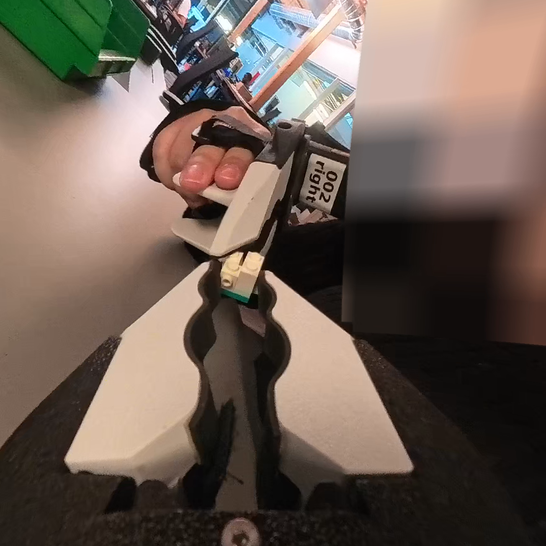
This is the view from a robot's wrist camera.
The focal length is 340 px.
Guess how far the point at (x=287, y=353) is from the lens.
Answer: 9.0 cm, roughly.
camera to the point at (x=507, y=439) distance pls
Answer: I'd say 20.2 cm.
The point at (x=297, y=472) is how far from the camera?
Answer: Roughly 6.8 cm.
